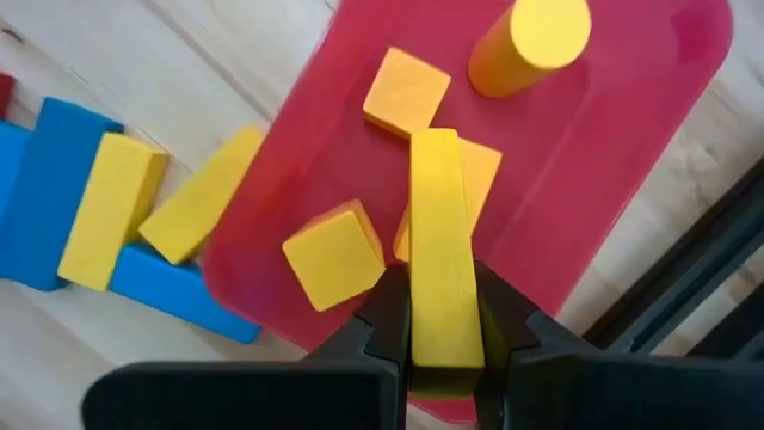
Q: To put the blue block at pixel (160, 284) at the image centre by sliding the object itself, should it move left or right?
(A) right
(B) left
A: (A) right
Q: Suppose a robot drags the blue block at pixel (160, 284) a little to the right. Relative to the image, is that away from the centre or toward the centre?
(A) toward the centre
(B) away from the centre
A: (A) toward the centre
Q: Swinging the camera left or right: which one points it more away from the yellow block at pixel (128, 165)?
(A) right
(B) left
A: (A) right
